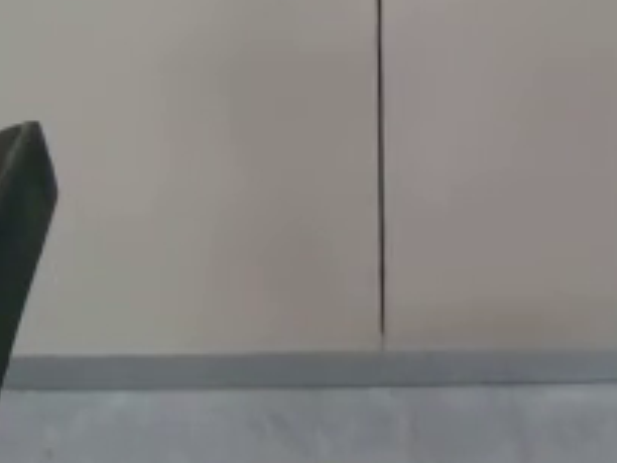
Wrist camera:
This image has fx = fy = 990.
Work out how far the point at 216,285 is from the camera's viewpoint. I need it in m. 0.759
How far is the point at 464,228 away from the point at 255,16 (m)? 0.230
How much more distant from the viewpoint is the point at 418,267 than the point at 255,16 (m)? 0.152
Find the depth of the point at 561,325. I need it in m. 0.793
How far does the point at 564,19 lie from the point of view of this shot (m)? 0.594
